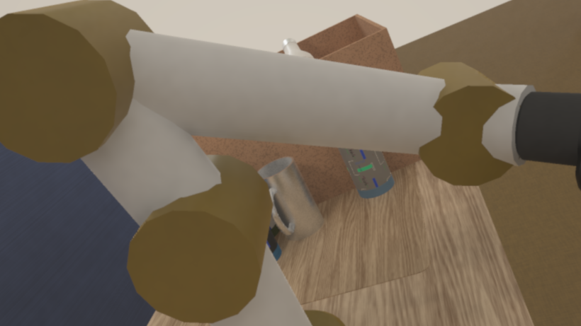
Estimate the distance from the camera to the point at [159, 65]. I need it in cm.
38.7 centimeters or so.
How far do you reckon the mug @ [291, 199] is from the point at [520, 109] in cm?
It comes to 35.7 centimeters.
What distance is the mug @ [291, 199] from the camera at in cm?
About 74.6 centimeters.
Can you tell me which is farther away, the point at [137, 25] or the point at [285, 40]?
The farther one is the point at [285, 40].
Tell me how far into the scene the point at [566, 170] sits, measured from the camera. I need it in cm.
It's about 202.5 centimeters away.
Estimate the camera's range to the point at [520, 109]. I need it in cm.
Its depth is about 48.3 centimeters.
